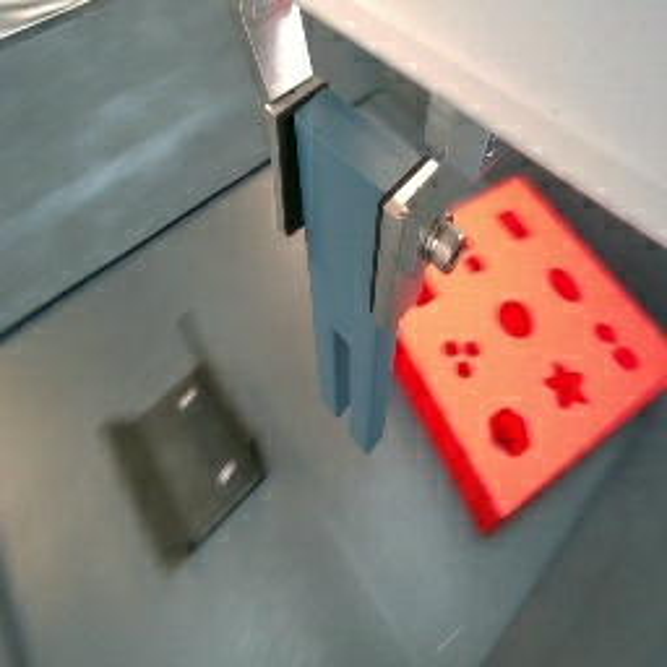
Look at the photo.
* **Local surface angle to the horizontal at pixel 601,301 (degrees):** 1 deg
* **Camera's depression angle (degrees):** 57 deg
